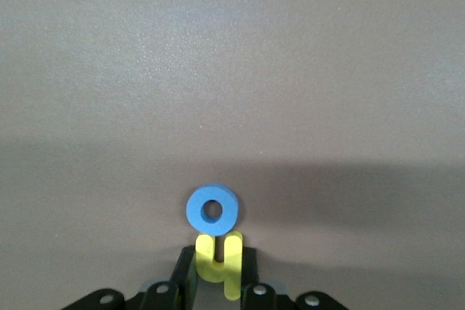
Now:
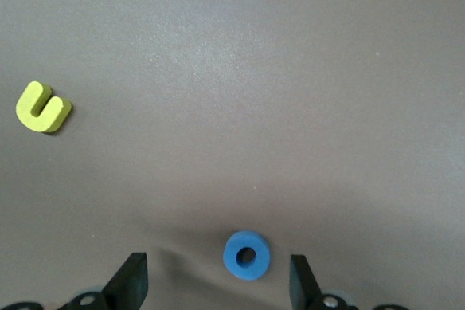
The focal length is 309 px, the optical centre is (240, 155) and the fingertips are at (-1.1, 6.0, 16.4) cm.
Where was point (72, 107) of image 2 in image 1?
out of view
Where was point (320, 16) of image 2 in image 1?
out of view
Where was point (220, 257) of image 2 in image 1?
[183, 213]
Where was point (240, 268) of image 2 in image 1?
[208, 222]
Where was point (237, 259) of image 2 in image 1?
[202, 214]
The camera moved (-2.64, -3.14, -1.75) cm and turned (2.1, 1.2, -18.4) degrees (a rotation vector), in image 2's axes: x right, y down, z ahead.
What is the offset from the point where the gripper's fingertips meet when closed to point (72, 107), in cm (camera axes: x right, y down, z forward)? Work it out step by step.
Match in image 1: out of view, so can't triangulate
Estimated depth ≈ 17.6 cm
Right of the camera = (x − centre x) × depth ÷ focal length = (72 − 240) × 17.6 ÷ 309 = -9.6 cm
Down from the camera = (y − centre y) × depth ÷ focal length = (107 − 155) × 17.6 ÷ 309 = -2.7 cm
From the fingertips = (right, down, depth) − fingertips = (-9.6, -2.7, 17.6) − (-1.1, 6.0, 16.4) = (-8.5, -8.7, 1.2) cm
Is that point where the fingertips would close? no
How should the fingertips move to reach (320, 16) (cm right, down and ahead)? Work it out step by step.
Match in image 1: out of view, so can't triangulate
Estimated depth ≈ 16.6 cm
Right of the camera = (x − centre x) × depth ÷ focal length = (320 − 240) × 16.6 ÷ 309 = 4.3 cm
Down from the camera = (y − centre y) × depth ÷ focal length = (16 − 155) × 16.6 ÷ 309 = -7.5 cm
From the fingertips = (right, down, depth) − fingertips = (4.3, -7.5, 16.6) − (-1.1, 6.0, 16.4) = (5.4, -13.5, 0.2) cm
Is that point where the fingertips would close? no
